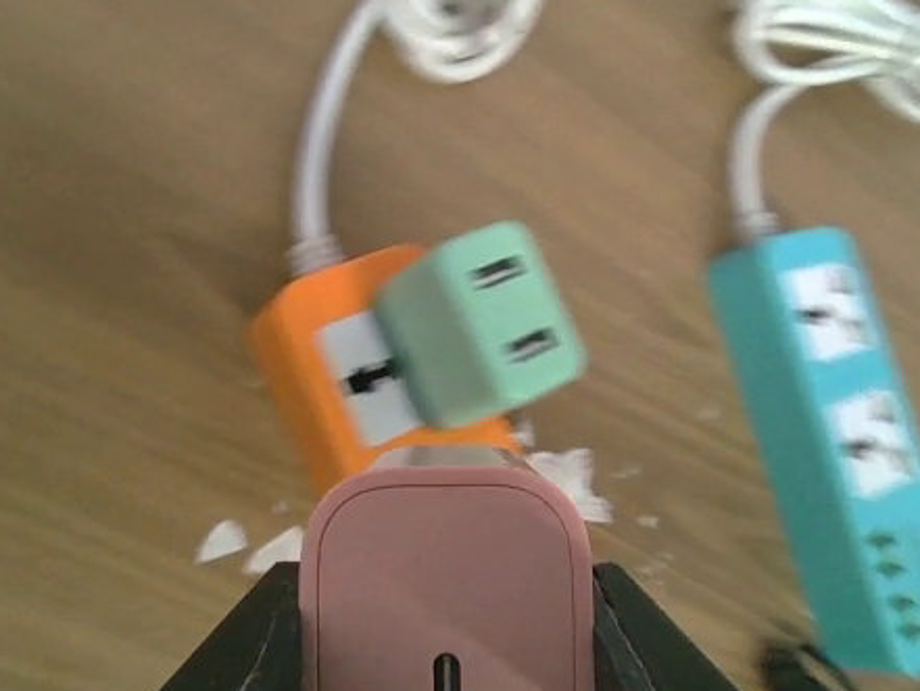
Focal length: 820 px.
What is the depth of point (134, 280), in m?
0.223
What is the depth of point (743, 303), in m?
0.300
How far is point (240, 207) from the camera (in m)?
0.242
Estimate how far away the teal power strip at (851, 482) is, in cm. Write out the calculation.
Real size ≈ 15.7 cm
Edge pixels: (769, 239), (918, 678)
Size in the image = √((918 − 769)² + (678 − 239)²) = 464 px
Distance = focal length × real size / size in the image = 820 × 15.7 / 464 = 27.7 cm
